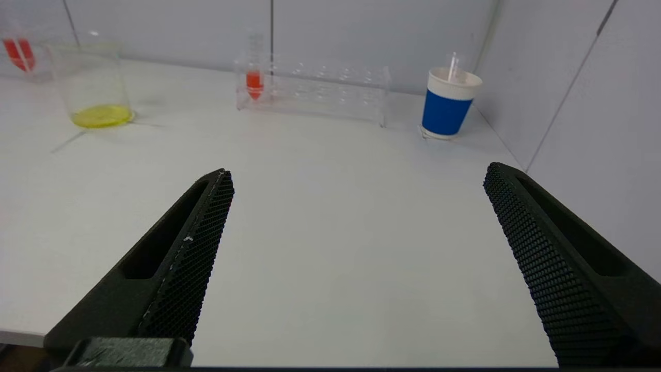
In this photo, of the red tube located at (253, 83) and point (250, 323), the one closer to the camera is point (250, 323).
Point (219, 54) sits 676 mm from the camera.
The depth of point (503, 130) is 544 mm.
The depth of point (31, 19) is 659 mm.
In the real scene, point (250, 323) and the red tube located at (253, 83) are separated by 392 mm, point to point.
